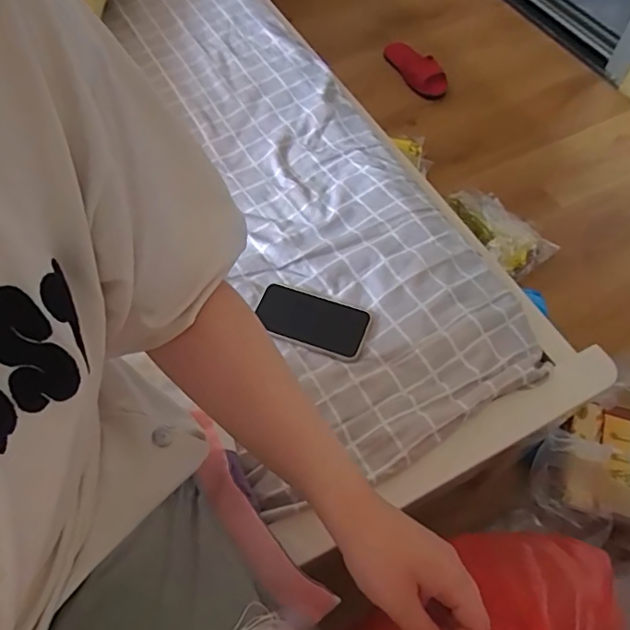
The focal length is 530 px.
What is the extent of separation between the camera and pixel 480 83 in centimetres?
156.3

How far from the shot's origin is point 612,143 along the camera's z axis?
1.394 m

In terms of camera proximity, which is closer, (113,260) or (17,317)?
(17,317)

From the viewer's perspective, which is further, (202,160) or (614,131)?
(614,131)

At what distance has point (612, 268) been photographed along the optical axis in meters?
1.189

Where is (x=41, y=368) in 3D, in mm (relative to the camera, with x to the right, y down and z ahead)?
(-136, 27, 263)

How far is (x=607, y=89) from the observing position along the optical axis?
1.521 meters

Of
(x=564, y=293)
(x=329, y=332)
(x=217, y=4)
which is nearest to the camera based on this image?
(x=329, y=332)

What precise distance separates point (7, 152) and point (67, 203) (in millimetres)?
39

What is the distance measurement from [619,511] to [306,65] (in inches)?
35.16

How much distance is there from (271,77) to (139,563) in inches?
31.55

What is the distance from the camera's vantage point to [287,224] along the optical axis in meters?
0.758

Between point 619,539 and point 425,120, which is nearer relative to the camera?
point 619,539

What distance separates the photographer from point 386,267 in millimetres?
698

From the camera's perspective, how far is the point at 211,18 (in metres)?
1.022

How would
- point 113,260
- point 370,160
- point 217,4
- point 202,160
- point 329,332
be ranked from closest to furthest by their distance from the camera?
1. point 113,260
2. point 202,160
3. point 329,332
4. point 370,160
5. point 217,4

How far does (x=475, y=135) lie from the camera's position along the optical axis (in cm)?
144.3

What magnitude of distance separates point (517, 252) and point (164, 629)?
104.4 cm

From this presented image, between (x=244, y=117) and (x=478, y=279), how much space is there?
0.466 metres

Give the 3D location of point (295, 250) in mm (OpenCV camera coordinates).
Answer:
(-26, -87, 718)

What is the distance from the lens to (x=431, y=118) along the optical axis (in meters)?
1.475

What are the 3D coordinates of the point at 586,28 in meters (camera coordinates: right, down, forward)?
(0.834, -0.882, 1.637)

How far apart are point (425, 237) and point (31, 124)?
1.914 feet
